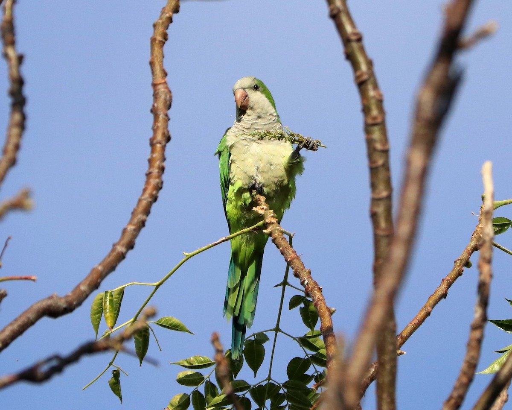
### Guess how far the small branch fork at pixel (304, 279) is from the lens. Answer in a sentence.
The scene depth at the small branch fork at pixel (304, 279) is 71.1 cm.

